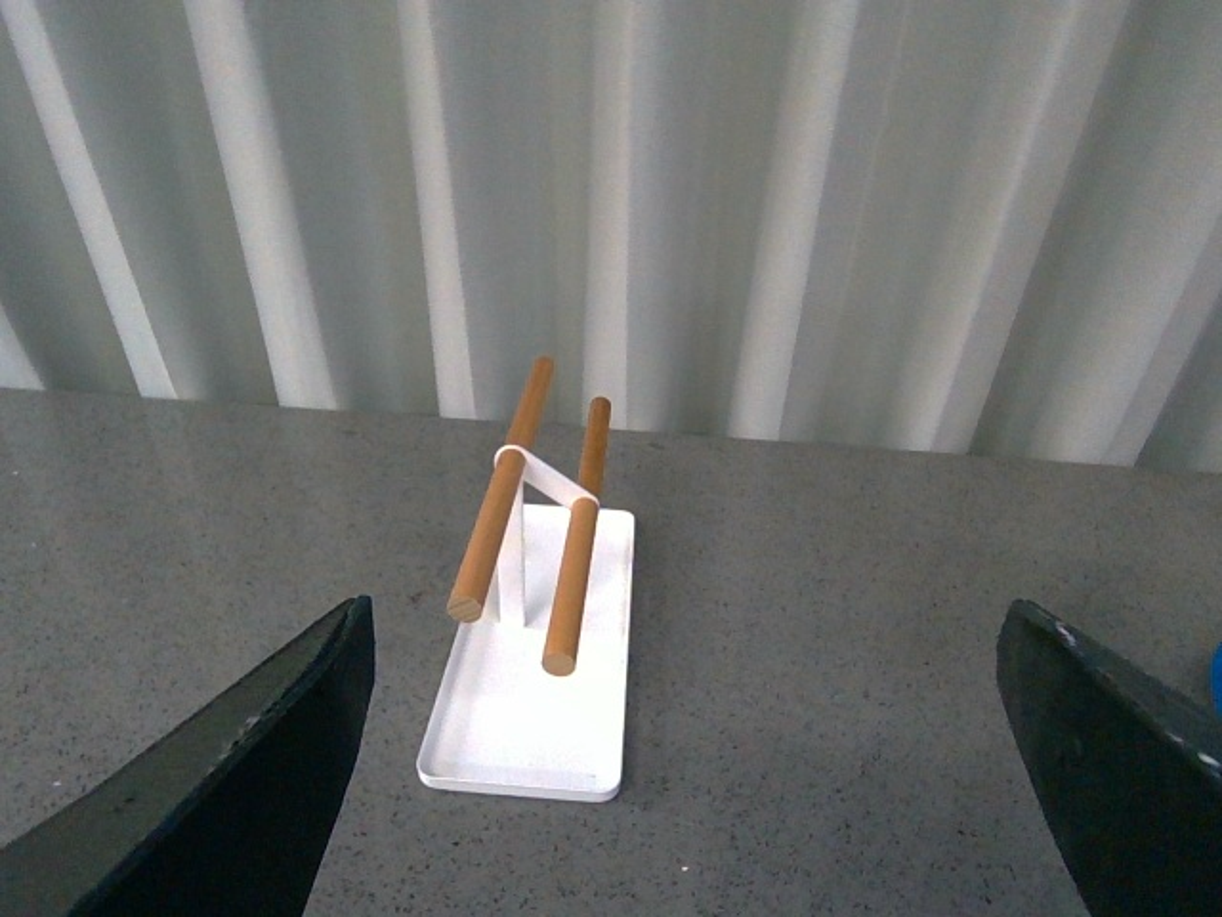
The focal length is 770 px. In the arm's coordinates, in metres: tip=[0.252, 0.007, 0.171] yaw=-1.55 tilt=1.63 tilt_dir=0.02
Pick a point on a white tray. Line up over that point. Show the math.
White tray: at (526, 734)
Where the gripper would land: below the picture
Error right in the picture ≈ -0.047 m
Error up in the picture ≈ 0.227 m
Picture right, in the arm's axes = (cos(yaw), sin(yaw)) = (cos(-1.55), sin(-1.55)) = (0.021, -1.000)
Picture up, in the arm's axes = (-sin(yaw), cos(yaw)) = (1.000, 0.021)
Move = error right · picture right + error up · picture up = -0.047 · (0.021, -1.000) + 0.227 · (1.000, 0.021) = (0.226, 0.052) m
New position = tip + move = (0.252, 0.007) + (0.226, 0.052) = (0.478, 0.059) m
Distance to move = √(0.226² + 0.052²) = 0.232 m
Lined up before moving (within 0.02 m)? 0.232 ≥ 0.02, so no
